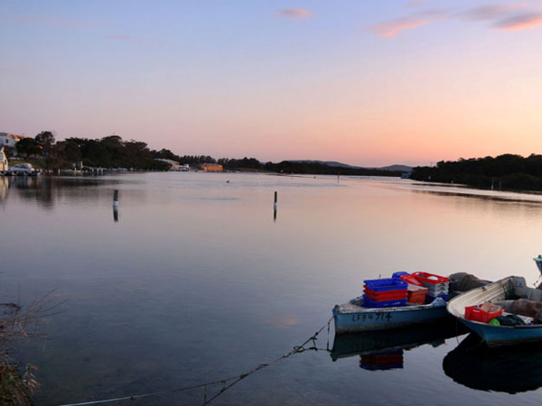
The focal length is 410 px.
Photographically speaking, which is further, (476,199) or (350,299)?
(476,199)

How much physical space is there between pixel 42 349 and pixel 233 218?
992 inches

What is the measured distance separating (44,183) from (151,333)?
6653 centimetres

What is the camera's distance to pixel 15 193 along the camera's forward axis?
152 ft

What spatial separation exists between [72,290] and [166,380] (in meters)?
6.90

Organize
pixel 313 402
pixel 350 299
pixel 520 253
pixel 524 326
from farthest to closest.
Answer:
pixel 520 253
pixel 350 299
pixel 524 326
pixel 313 402

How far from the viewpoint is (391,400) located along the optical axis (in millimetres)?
8408

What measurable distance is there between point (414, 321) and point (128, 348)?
798 centimetres

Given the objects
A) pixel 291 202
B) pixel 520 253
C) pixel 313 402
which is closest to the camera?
pixel 313 402

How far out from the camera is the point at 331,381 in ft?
29.4

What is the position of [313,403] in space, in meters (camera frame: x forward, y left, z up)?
(7.85, -0.79, -3.82)

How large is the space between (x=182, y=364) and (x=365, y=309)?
5277mm

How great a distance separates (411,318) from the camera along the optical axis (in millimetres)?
12076

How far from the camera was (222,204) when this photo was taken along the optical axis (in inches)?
1797

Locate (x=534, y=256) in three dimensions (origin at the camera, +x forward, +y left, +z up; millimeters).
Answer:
(24085, -14843, -3044)

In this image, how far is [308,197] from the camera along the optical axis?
207 feet

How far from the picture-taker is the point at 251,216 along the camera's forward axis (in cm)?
3637

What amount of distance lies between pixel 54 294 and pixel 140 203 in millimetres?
30623

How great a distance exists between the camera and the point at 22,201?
127 ft

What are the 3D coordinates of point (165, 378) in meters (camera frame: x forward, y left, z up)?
(8.23, 2.14, -3.57)

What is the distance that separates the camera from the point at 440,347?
11355 mm

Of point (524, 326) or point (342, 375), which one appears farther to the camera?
point (524, 326)

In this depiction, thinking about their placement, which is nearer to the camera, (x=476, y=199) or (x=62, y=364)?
(x=62, y=364)
